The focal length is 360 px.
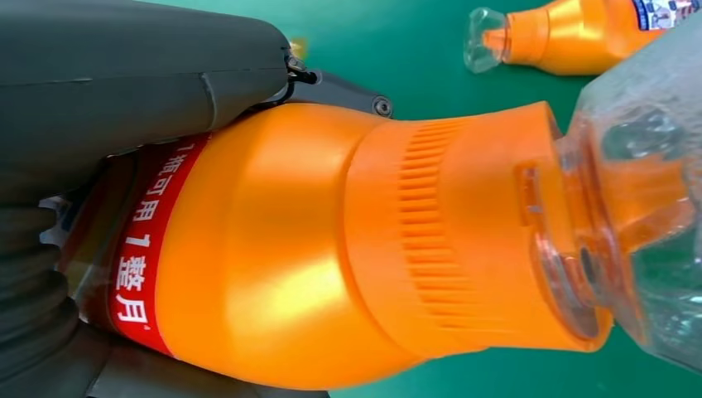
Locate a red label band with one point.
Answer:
[154,240]

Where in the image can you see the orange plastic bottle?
(281, 249)

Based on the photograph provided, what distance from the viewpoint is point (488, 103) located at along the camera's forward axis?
0.330 meters
